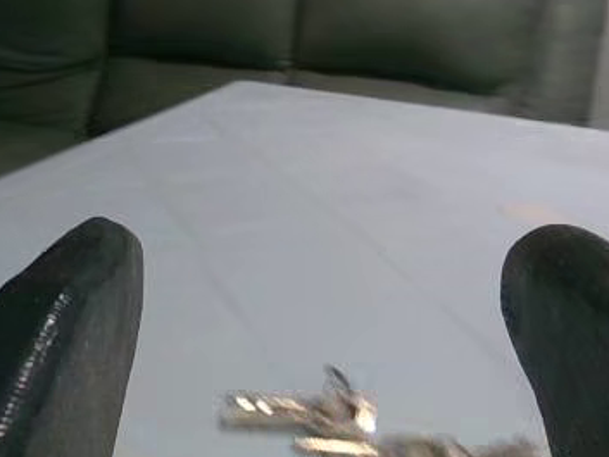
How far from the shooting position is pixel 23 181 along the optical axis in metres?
0.499

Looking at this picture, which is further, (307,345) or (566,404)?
(307,345)

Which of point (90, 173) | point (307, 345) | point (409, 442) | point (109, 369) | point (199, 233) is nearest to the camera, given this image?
point (109, 369)

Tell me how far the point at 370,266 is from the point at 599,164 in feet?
1.576

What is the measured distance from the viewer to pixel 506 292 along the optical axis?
0.110m

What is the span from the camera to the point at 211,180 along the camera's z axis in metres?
0.554

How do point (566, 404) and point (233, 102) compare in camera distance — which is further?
point (233, 102)

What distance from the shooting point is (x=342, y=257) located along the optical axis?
440mm

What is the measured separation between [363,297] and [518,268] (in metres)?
0.290

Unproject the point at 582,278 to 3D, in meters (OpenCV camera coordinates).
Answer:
(0.033, 0.006, 0.085)

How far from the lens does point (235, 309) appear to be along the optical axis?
362 millimetres

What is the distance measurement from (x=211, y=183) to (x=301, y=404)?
0.288 m

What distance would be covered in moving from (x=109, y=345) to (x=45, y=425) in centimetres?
2.2

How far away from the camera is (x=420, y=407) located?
298mm

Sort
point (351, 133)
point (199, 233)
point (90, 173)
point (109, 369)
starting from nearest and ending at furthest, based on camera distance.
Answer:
point (109, 369), point (199, 233), point (90, 173), point (351, 133)

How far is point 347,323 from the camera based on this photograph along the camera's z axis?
0.362 metres

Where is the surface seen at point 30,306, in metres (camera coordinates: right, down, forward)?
(-0.028, 0.008, 0.070)

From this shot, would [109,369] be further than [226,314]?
No

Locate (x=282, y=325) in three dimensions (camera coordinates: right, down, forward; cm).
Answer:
(-1.2, 4.8, 35.1)

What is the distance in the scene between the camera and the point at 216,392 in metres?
0.293

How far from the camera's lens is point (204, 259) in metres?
0.414

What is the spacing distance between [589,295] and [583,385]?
0.41 inches
